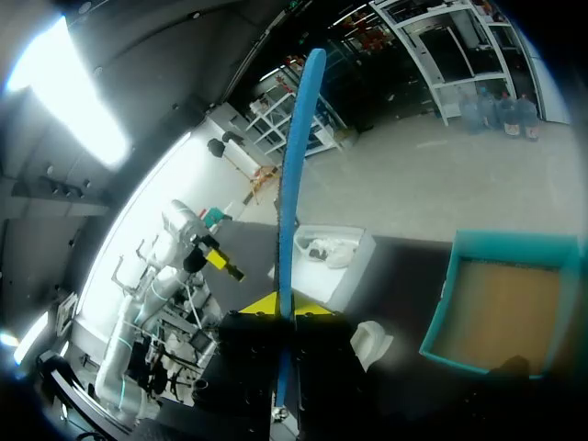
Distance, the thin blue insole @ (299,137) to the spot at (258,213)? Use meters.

About 4.185 m

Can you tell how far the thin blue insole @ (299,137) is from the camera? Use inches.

About 2.8 in

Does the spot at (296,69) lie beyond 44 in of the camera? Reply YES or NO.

YES

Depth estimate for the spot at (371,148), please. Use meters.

About 2.746 m

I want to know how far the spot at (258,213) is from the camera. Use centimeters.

About 420.4 cm

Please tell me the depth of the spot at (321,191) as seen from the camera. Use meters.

About 3.026 m

